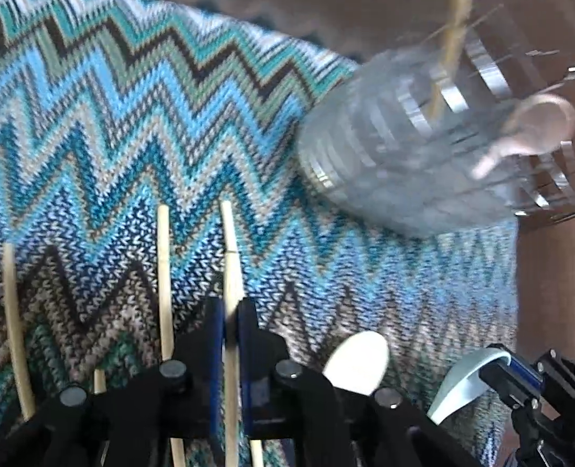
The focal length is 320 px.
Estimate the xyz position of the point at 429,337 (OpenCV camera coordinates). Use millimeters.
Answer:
(109, 77, 217)

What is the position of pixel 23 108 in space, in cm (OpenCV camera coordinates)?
(-13.2, -6.5, 11.4)

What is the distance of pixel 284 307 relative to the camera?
0.164 meters

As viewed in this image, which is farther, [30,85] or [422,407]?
[422,407]

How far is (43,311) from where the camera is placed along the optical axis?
0.105 meters

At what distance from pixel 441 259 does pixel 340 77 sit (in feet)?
0.531

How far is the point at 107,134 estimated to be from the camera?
0.136 meters

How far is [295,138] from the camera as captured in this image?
0.628ft

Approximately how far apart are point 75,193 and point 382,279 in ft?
0.598

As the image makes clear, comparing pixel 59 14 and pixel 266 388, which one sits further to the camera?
pixel 59 14

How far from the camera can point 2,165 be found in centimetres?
10.5

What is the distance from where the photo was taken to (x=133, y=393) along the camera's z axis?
6.5 centimetres

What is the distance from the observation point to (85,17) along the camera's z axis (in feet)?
0.458

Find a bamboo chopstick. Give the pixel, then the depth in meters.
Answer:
(233, 267), 0.147 meters

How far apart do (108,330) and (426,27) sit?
293mm

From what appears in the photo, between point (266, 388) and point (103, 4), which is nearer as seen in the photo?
point (266, 388)

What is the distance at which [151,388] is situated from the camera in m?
0.068

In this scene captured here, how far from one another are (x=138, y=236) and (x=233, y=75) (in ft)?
0.382

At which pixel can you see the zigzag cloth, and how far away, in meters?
(51, 119), 0.122 meters
